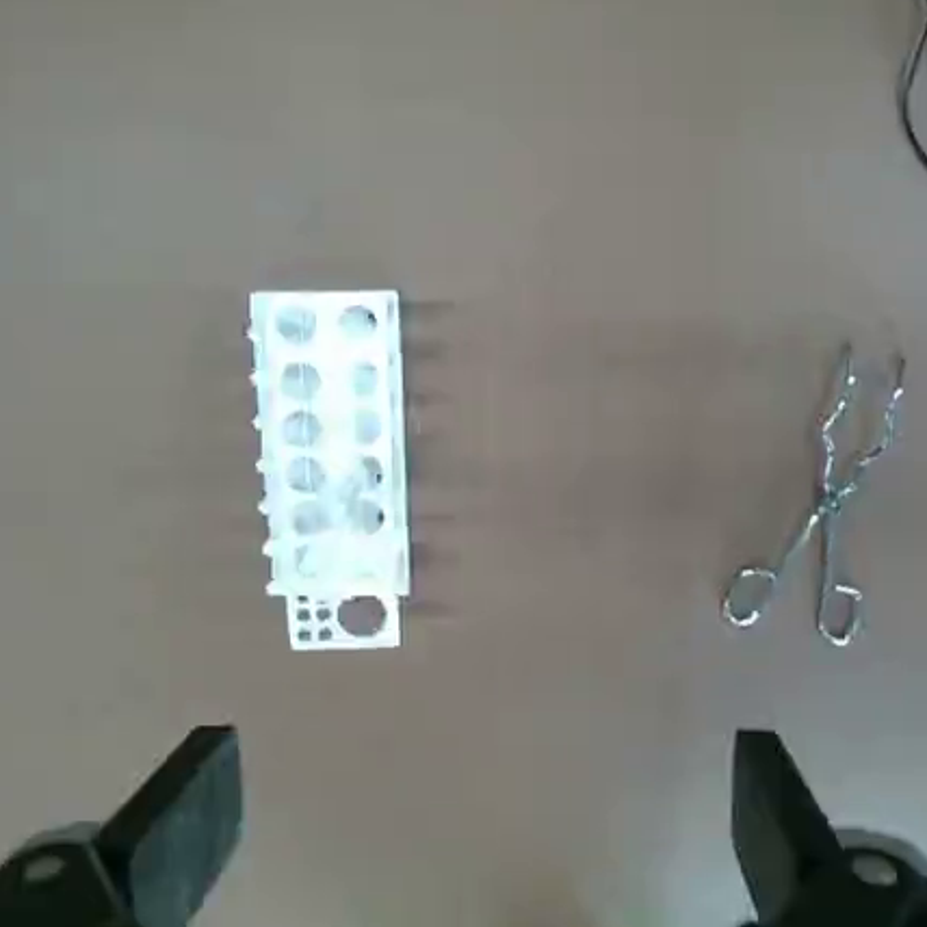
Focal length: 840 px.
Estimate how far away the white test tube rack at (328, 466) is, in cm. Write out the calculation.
Actual size ≈ 22.3 cm
Edge pixels: (322, 290), (339, 647)
Size in pixels = √((339 - 322)² + (647 - 290)²) = 357 px
Distance from the camera = focal length × actual size / size in pixels = 840 × 22.3 / 357 = 52.5 cm
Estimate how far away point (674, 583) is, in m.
0.648
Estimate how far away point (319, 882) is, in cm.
68.4
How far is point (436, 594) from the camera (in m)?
0.635
